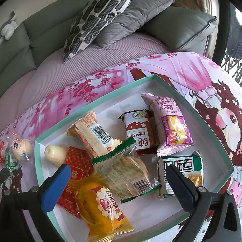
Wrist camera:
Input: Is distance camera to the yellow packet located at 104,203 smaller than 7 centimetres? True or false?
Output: false
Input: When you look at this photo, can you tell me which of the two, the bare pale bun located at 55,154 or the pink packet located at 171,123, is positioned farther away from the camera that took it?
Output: the bare pale bun
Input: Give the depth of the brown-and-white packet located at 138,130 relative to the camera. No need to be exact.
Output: about 16 centimetres
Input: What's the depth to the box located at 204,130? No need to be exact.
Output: about 15 centimetres
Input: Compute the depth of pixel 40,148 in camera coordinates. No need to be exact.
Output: about 20 centimetres
